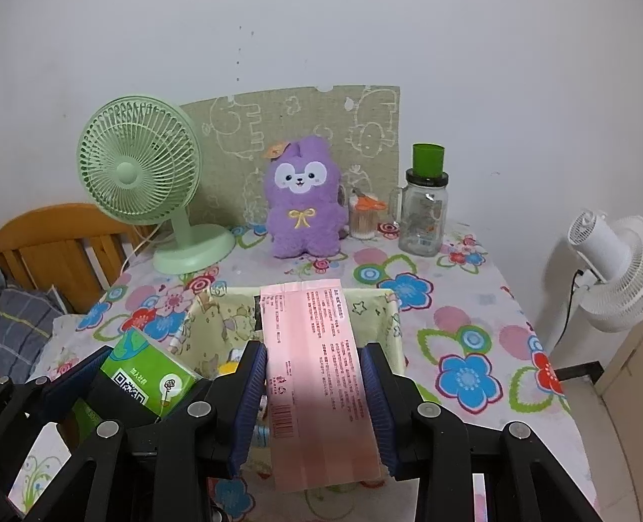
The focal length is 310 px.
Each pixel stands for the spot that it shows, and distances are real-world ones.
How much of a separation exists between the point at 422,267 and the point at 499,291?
135mm

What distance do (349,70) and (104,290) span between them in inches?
36.03

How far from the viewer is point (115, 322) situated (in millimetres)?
406

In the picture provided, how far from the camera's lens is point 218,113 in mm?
540

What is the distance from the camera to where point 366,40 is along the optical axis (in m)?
0.46

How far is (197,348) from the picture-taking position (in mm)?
271

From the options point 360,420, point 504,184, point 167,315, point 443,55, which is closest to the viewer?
point 360,420

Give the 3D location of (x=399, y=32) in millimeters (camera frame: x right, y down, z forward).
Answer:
(145, -420, 439)

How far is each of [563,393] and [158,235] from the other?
80.7 cm

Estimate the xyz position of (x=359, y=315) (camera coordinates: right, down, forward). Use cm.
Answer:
(3.7, 5.3, 29.8)

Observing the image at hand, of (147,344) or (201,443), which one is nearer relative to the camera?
(201,443)

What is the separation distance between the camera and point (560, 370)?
930mm

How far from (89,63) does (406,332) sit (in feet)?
2.78

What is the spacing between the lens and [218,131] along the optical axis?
0.56m

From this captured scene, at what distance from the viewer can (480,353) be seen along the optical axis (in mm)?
327

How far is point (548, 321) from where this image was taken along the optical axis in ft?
2.51

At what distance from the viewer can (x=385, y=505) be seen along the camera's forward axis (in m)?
0.20

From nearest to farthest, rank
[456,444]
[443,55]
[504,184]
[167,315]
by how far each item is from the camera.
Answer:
[456,444] → [167,315] → [443,55] → [504,184]

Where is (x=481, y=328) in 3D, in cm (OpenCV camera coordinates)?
(21.2, 8.7, 36.1)

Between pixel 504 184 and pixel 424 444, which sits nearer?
pixel 424 444

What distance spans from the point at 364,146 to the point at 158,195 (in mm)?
381

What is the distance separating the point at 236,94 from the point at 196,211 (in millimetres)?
278

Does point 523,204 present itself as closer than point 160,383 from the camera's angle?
No
